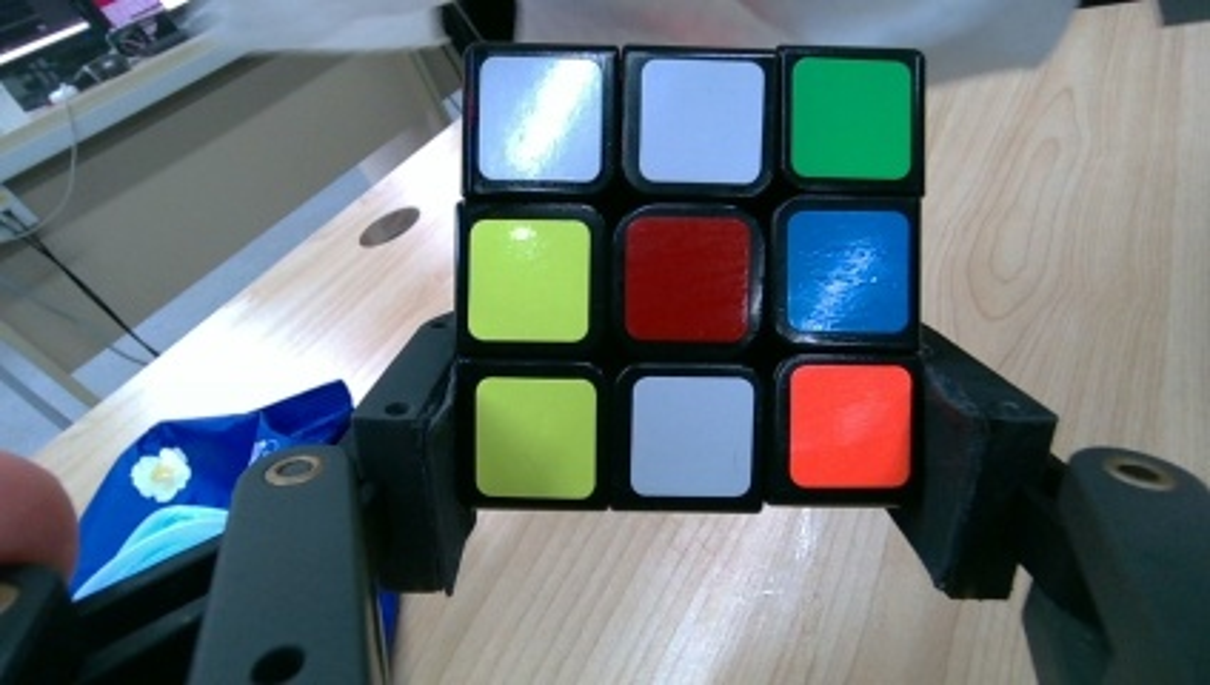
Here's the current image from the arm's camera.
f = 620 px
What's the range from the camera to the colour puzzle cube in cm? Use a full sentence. The depth of the colour puzzle cube is 8.1 centimeters.
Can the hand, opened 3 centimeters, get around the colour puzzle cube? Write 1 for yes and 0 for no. 0
